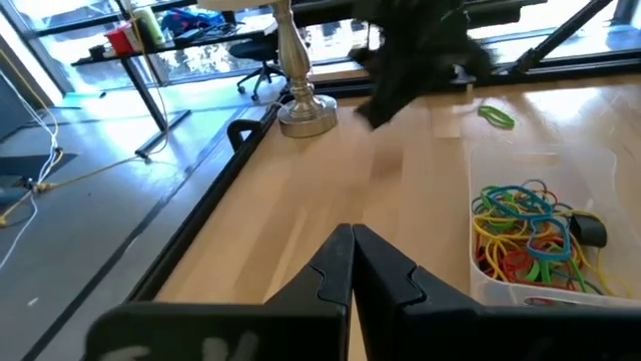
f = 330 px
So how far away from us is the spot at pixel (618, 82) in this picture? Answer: Its depth is about 0.575 meters.
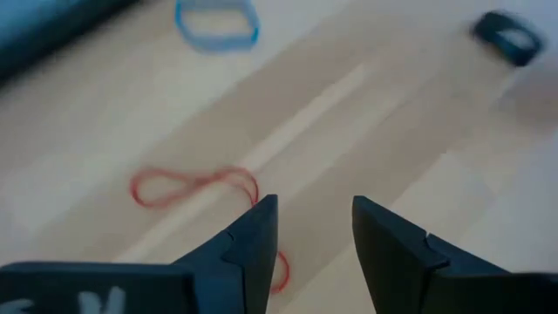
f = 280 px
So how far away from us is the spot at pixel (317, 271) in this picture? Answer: Its depth is about 0.185 meters.
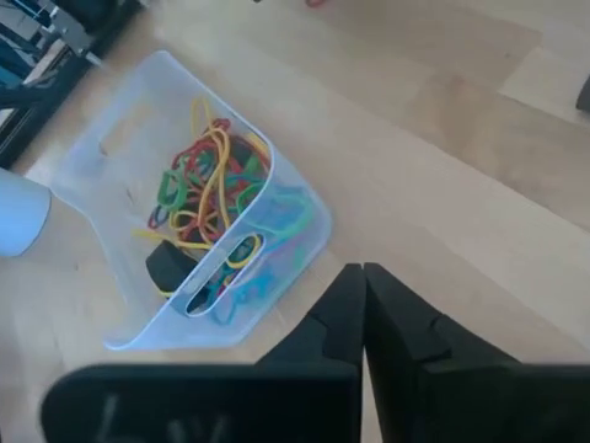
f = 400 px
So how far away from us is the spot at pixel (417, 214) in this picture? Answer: Its depth is about 0.232 meters.
